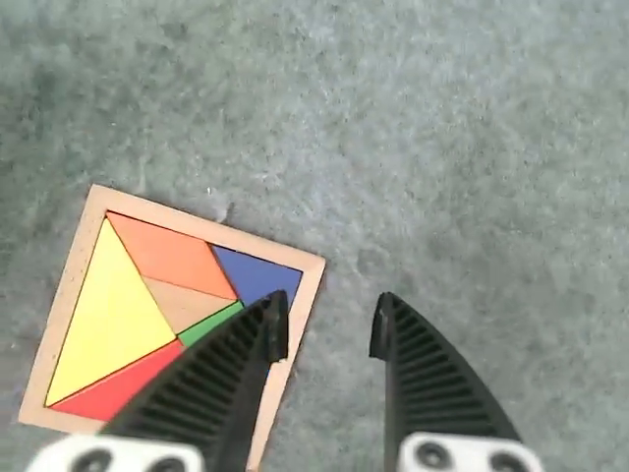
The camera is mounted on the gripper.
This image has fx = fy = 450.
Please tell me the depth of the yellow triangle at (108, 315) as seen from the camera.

Approx. 232 millimetres

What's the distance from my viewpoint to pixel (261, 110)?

Approx. 249 millimetres

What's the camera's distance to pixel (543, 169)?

Approx. 273 millimetres

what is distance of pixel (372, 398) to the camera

Approx. 267 millimetres

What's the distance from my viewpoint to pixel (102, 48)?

Approx. 234 millimetres

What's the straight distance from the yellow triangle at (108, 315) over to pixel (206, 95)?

Approx. 128 millimetres

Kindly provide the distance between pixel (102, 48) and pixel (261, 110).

Approx. 87 millimetres

